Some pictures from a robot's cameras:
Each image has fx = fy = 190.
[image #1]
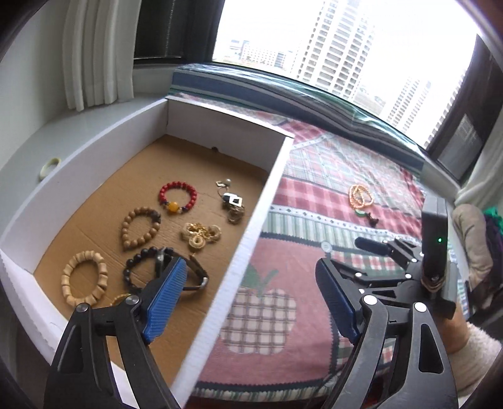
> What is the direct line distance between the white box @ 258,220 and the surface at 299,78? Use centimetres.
About 75.1 centimetres.
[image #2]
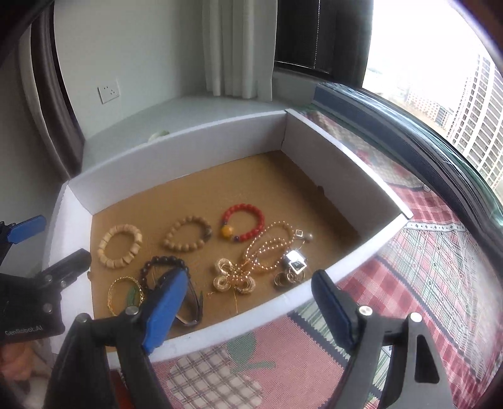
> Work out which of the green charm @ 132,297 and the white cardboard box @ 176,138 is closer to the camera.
The green charm.
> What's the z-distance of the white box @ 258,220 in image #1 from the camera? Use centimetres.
About 20.7 centimetres.
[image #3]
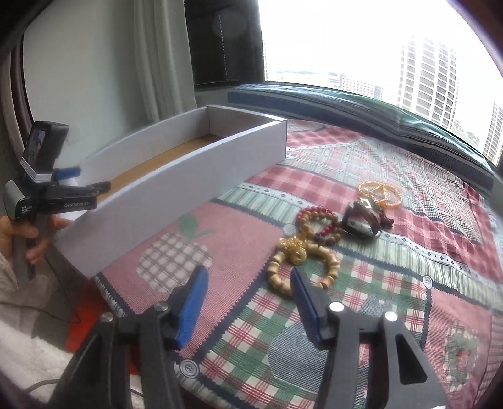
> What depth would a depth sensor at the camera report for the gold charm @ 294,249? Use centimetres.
About 24.4 centimetres.
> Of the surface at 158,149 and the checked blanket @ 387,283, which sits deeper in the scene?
The surface at 158,149.
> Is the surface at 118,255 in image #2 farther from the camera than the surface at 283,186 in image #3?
No.
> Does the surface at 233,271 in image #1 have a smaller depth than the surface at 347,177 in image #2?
Yes.
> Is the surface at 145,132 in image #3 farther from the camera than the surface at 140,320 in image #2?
Yes.
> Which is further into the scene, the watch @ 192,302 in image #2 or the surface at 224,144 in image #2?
The surface at 224,144 in image #2.
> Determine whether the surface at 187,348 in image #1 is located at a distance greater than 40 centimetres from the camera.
No.
